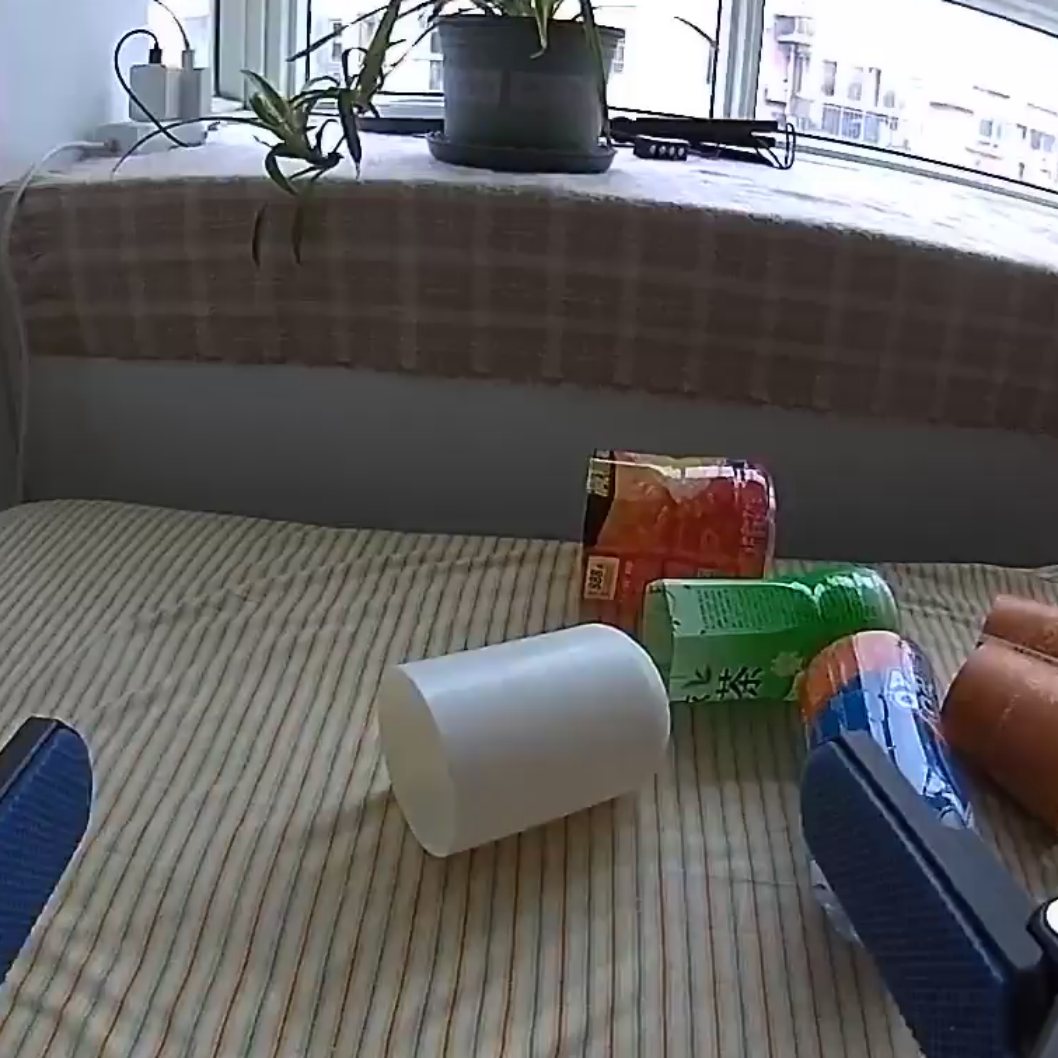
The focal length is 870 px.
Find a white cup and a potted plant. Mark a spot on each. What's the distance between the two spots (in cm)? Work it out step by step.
White cup: pixel (523, 730), depth ≈ 28.7 cm
Potted plant: pixel (523, 73), depth ≈ 57.2 cm
Difference in the image plane ≈ 38.5 cm
Depth difference = 57.2 - 28.7 = 28.5 cm
Distance = √(difference in the image plane² + depth difference²) = √(38.5² + 28.5²) = 47.9 cm
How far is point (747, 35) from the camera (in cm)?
111.2
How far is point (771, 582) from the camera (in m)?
0.374
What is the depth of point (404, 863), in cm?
30.3
